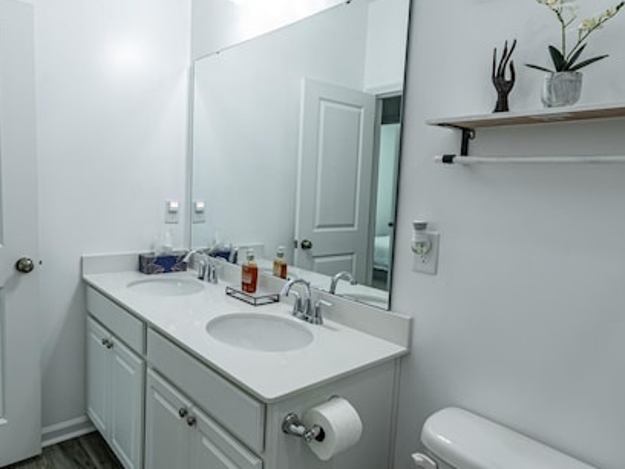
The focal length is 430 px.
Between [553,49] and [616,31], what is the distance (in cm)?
14

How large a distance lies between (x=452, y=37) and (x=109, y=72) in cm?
165

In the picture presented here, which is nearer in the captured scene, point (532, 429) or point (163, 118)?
point (532, 429)

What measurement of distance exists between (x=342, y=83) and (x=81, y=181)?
135 centimetres

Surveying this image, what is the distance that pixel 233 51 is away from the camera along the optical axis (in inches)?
82.2

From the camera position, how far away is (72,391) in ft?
7.11

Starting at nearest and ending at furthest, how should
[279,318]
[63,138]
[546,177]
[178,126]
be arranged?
[546,177], [279,318], [63,138], [178,126]

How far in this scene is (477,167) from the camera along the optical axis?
48.5 inches

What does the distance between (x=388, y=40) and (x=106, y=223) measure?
1610 mm

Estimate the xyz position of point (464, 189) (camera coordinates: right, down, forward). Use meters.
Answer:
(0.44, -0.13, 1.26)

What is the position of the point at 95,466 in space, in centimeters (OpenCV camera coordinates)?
(-99, 105, 197)

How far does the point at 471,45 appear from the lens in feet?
4.02

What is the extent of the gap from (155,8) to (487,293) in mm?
2114

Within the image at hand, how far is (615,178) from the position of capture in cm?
100

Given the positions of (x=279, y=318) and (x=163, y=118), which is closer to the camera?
(x=279, y=318)

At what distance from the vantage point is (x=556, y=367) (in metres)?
1.11

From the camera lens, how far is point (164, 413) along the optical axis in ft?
4.86

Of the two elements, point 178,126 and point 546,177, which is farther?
point 178,126

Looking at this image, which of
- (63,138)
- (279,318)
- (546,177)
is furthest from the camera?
(63,138)

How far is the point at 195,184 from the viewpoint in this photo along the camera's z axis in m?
2.38

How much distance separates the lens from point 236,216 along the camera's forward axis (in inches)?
86.2

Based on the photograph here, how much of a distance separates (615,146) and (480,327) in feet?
1.87

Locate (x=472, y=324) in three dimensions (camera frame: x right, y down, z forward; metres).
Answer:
(0.46, 0.26, 1.27)
